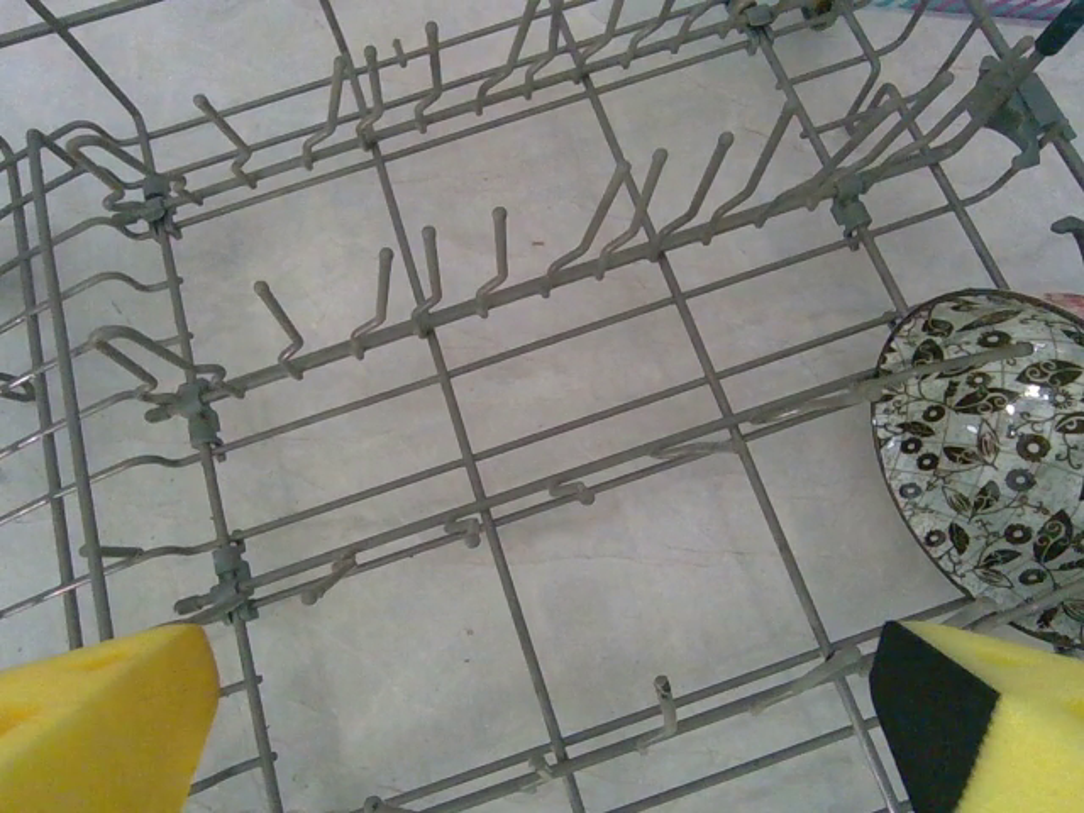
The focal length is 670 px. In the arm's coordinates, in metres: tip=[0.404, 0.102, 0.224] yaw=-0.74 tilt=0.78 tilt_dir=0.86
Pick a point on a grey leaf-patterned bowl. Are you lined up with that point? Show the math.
Grey leaf-patterned bowl: pixel (991, 449)
Where the gripper would land if lowered vertically: (556, 640)
Gap right in the picture ~ 0.173 m
Gap up in the picture ~ 0.069 m
Picture right, in the arm's axes = (cos(yaw), sin(yaw)) = (cos(-0.74), sin(-0.74)) = (0.738, -0.674)
Picture up, in the arm's axes = (-sin(yaw), cos(yaw)) = (0.674, 0.738)
Move = gap right * picture right + gap up * picture up = 0.173 * (0.738, -0.674) + 0.069 * (0.674, 0.738) = (0.174, -0.066) m
Target = tip + move = (0.404, 0.102) + (0.174, -0.066) = (0.578, 0.036) m
Length of the move = sqrt(0.174**2 + (-0.066)**2) = 0.186 m
Lined up (within 0.02 m)? 0.186 >= 0.02, so no
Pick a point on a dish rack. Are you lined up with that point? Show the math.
Dish rack: pixel (441, 365)
Where the gripper would land if lowered vertically: (556, 640)
Gap right in the picture ~ -0.049 m
Gap up in the picture ~ 0.118 m
Picture right, in the arm's axes = (cos(yaw), sin(yaw)) = (cos(-0.74), sin(-0.74)) = (0.738, -0.674)
Picture up, in the arm's axes = (-sin(yaw), cos(yaw)) = (0.674, 0.738)
Move = gap right * picture right + gap up * picture up = -0.049 * (0.738, -0.674) + 0.118 * (0.674, 0.738) = (0.043, 0.120) m
Target = tip + move = (0.404, 0.102) + (0.043, 0.120) = (0.447, 0.222) m
Length of the move = sqrt(0.043**2 + 0.120**2) = 0.127 m
Lined up (within 0.02 m)? 0.127 >= 0.02, so no
